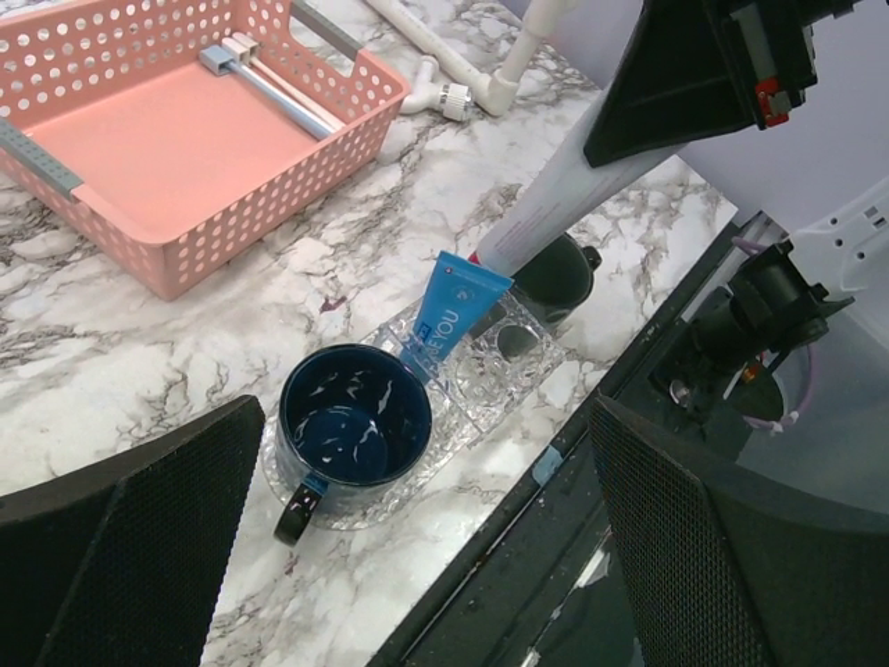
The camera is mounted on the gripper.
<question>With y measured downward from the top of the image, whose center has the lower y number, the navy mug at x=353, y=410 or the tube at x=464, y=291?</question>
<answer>the tube</answer>
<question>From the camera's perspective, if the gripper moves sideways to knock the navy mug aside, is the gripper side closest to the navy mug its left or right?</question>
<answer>left</answer>
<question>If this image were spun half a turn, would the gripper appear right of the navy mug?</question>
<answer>no</answer>
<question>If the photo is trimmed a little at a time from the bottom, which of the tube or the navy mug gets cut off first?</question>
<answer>the navy mug</answer>
